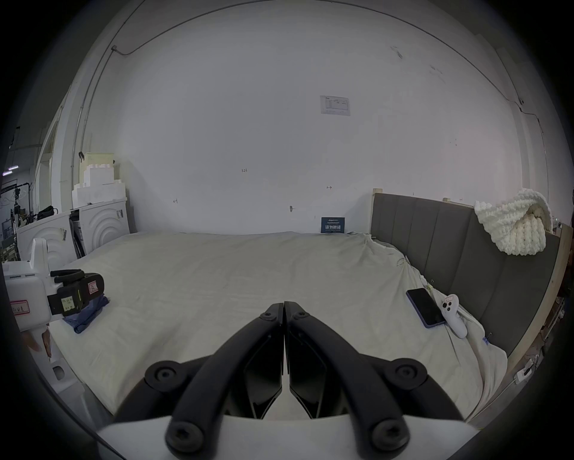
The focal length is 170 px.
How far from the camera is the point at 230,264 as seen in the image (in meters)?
0.70

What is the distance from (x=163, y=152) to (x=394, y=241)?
1837 mm

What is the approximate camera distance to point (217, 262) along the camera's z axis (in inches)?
27.93

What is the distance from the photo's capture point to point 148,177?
1187 millimetres

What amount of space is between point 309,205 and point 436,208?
0.84 meters

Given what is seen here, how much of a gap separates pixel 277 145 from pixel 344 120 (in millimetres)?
530

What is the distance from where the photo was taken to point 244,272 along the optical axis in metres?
0.64

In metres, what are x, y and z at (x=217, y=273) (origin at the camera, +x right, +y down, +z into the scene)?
(-0.276, 0.168, 0.620)

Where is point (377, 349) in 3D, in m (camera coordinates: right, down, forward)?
(0.201, 0.262, 0.283)

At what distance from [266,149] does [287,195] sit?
36.1 cm

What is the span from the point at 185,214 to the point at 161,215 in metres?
0.29

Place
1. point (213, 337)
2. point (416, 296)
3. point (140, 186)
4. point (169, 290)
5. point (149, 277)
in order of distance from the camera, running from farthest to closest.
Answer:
1. point (140, 186)
2. point (149, 277)
3. point (169, 290)
4. point (416, 296)
5. point (213, 337)

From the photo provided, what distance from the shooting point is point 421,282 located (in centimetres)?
45.6

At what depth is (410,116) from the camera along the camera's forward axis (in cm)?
95.6

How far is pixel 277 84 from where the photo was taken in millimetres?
968

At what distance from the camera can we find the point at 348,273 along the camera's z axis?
60.2 cm

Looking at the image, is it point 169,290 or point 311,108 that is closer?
point 169,290

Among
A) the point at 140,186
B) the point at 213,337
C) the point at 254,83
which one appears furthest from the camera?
the point at 140,186

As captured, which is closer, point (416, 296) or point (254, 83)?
point (416, 296)

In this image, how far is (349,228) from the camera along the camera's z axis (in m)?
1.22

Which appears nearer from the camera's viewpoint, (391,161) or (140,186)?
(391,161)

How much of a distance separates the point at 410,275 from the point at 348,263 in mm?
263

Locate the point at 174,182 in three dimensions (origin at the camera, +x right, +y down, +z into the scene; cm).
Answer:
(-94.9, -40.6, 119.1)
